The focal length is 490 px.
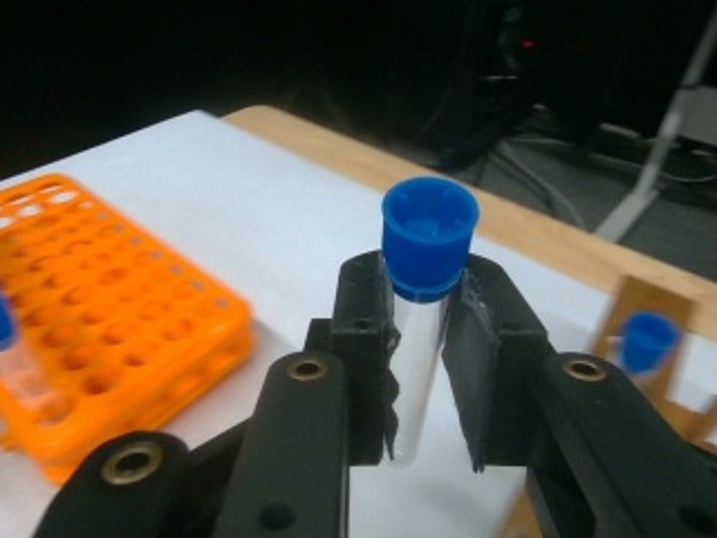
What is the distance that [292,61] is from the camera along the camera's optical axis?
155.5 centimetres

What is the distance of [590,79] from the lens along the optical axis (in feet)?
5.069

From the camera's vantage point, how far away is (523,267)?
381 mm

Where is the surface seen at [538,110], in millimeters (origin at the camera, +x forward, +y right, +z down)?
(2047, 767, -672)

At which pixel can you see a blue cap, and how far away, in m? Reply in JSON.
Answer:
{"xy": [429, 238], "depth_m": 0.070}

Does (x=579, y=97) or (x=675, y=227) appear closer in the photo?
(x=675, y=227)

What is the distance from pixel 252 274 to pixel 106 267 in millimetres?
103

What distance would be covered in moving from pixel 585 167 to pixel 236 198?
1.661 metres

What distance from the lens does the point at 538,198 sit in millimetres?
1620

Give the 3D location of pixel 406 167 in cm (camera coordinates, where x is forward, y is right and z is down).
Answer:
(54.2, 5.4, -11.4)

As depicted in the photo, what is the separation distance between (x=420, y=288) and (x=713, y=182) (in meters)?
2.047

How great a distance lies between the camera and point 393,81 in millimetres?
1509

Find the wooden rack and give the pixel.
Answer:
[682,413]

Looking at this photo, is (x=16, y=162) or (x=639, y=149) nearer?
(x=16, y=162)

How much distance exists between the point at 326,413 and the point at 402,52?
1544 millimetres

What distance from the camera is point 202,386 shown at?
0.911 ft

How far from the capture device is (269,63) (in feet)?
5.093

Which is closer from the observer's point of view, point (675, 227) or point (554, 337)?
point (554, 337)

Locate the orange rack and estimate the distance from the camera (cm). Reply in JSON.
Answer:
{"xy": [63, 326], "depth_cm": 26.8}

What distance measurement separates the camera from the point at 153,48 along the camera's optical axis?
1.208 m
